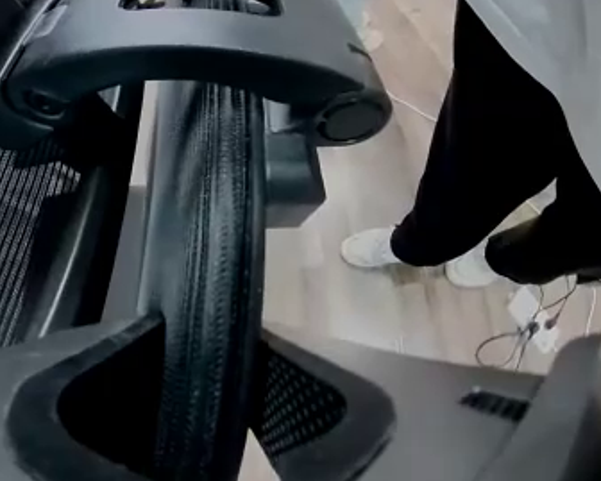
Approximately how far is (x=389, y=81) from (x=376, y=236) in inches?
24.23

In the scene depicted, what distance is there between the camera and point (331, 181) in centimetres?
92.3

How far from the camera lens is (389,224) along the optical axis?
88.3 cm

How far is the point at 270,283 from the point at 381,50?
1.037 m

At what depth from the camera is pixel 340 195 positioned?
2.988ft

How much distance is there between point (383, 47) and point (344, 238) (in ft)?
2.759

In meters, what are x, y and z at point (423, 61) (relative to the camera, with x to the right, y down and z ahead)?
(0.552, -0.686, 0.996)

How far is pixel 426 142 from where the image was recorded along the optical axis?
36.35 inches

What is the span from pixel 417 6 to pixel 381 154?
2.912ft

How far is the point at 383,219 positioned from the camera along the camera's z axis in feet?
2.910

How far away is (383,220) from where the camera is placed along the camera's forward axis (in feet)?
2.906

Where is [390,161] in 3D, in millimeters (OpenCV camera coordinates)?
(312, -252, 921)

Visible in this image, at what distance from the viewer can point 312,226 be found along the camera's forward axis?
89.7cm

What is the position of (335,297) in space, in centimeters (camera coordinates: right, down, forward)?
(10.6, 16.9, 84.6)

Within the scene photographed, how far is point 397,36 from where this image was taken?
103.5 centimetres

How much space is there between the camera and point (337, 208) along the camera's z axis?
90.3 cm

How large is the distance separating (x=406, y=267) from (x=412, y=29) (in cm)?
102.7

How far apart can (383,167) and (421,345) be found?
0.550 meters
